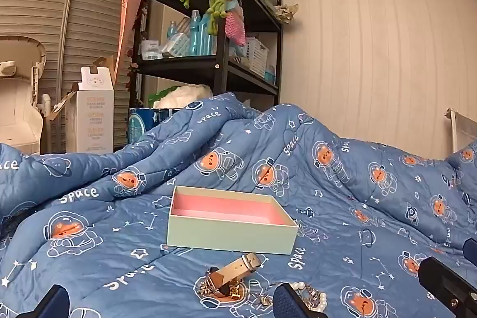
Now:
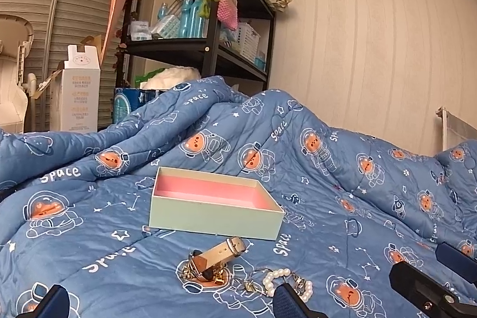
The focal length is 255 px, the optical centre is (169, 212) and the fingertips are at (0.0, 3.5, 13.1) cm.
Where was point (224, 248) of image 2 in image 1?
[239, 264]
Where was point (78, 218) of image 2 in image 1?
[98, 238]
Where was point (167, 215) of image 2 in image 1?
[184, 233]
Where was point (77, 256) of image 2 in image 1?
[98, 275]
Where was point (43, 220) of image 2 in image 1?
[63, 240]
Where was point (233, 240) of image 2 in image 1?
[248, 256]
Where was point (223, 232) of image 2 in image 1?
[239, 248]
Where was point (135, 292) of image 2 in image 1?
[155, 309]
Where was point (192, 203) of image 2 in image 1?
[208, 220]
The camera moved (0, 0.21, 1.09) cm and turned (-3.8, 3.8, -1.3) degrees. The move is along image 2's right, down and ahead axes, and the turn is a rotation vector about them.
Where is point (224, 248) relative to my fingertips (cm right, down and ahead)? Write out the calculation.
In image 1: (239, 264)
Lens distortion: small
Without the rotation = (239, 264) rotated by (3.8, -3.8, 1.3) degrees = (219, 247)
Parallax in x = 219 - 224 = -5 px, too small to triangulate
Depth by eye ~ 25.7 cm
Right of the camera ~ 5.7 cm
Down from the camera ~ 3.7 cm
Offset = (right, down, depth) - fingertips = (5.7, 3.7, 25.7) - (0.0, 3.5, 13.1) = (5.7, 0.2, 12.6) cm
If I closed now, would that point be between the fingertips? no
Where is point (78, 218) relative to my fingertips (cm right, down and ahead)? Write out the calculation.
In image 1: (98, 238)
Lens distortion: small
Without the rotation = (98, 238) rotated by (3.8, -3.8, 1.3) degrees = (79, 220)
Parallax in y = 220 - 218 = 2 px, too small to triangulate
Depth by eye ~ 33.5 cm
Right of the camera ~ -12.4 cm
Down from the camera ~ 0.8 cm
Offset = (right, down, depth) - fingertips = (-12.4, 0.8, 33.5) - (0.0, 3.5, 13.1) = (-12.4, -2.7, 20.4) cm
If I closed now, would that point be between the fingertips? no
